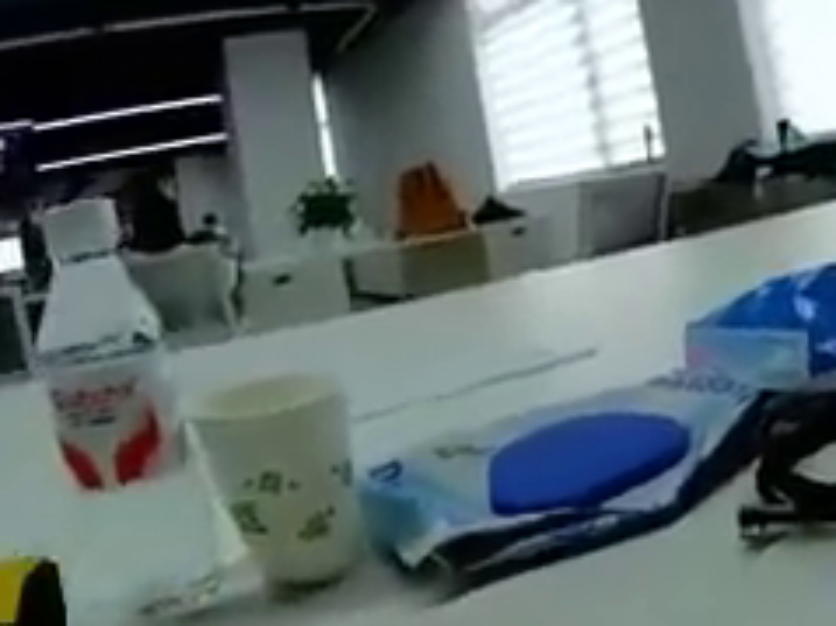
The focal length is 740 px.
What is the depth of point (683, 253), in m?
1.23
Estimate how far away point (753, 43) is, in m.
2.94
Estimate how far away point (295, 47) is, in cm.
516.1
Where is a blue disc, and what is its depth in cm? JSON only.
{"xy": [582, 459], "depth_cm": 35.7}
